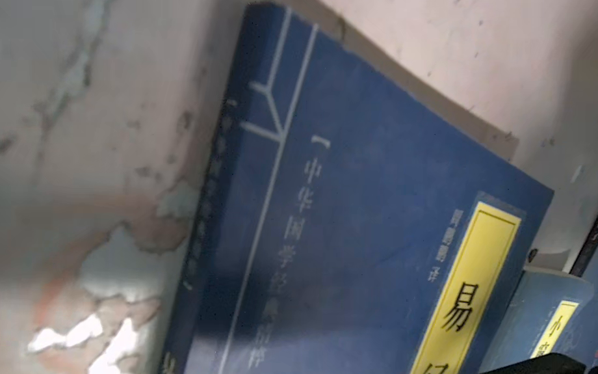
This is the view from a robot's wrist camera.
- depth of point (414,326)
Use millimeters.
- It's about 117 mm away.
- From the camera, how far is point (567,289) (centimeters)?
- Roughly 25.3 cm from the viewpoint.
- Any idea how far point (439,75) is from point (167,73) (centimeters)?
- About 7.3 cm, straight-line.
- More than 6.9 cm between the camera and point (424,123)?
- Yes.
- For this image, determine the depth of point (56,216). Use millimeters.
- About 62 mm from the camera.
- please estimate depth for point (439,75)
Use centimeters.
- Maybe 11.7 cm.
